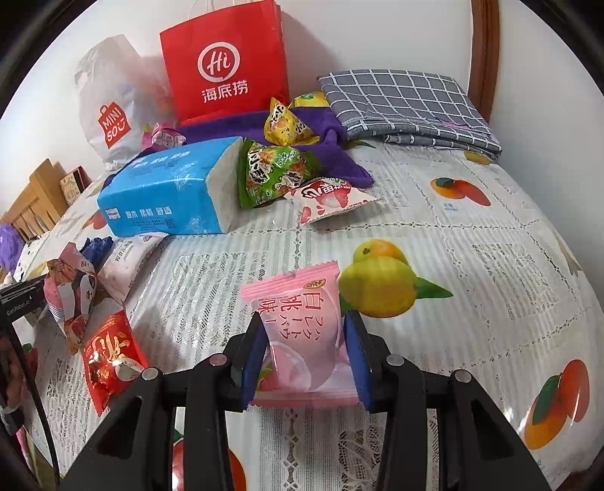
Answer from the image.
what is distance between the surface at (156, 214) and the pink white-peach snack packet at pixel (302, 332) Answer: Around 16.7 centimeters.
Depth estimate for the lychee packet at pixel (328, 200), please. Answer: Around 17.9 centimeters.
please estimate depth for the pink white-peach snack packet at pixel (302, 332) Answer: Around 10.2 centimeters.
